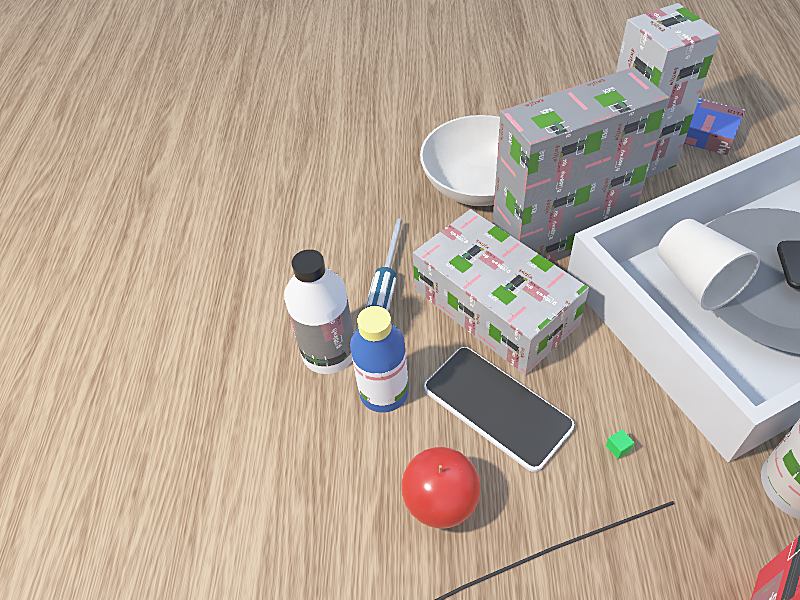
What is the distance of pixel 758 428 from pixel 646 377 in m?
0.13

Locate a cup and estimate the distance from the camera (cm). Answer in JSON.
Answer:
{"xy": [705, 260], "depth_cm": 70.5}

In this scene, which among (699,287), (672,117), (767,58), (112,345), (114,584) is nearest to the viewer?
(114,584)

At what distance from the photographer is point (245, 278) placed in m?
0.83

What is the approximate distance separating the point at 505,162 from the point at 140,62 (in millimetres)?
709

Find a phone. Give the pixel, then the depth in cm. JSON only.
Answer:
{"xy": [500, 408], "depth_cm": 69.9}

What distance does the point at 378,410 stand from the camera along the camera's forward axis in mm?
711

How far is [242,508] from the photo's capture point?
2.160ft

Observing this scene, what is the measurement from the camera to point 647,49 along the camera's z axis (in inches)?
30.56

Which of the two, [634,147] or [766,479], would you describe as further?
[634,147]

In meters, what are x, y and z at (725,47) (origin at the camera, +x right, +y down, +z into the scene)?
(0.498, -0.386, 1.070)

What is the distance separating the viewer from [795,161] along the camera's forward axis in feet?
2.75

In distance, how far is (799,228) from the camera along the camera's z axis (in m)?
0.81

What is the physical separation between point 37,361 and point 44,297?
0.308 feet

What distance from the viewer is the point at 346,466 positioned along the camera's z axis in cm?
67.9

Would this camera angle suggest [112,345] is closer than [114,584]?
No

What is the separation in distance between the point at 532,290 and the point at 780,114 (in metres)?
0.53

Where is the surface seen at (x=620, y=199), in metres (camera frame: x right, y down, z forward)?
(0.248, -0.113, 0.786)

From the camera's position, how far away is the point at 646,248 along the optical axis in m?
0.82
